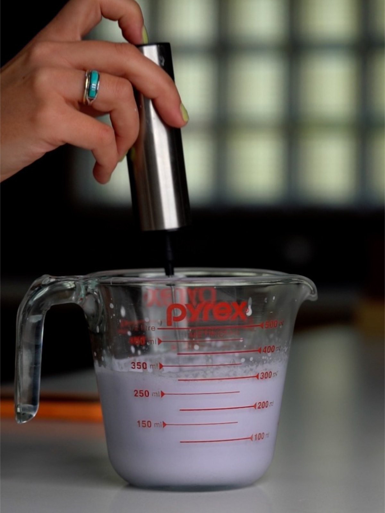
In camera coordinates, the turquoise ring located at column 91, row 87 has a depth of 64.5 centimeters.
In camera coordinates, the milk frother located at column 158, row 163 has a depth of 65.8 centimeters.
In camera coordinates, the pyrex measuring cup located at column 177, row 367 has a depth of 58.1 centimeters.
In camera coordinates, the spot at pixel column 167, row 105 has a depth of 65.1 centimeters.
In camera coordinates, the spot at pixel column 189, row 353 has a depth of 58.4 centimeters.
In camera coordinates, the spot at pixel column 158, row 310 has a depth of 58.4 centimeters.
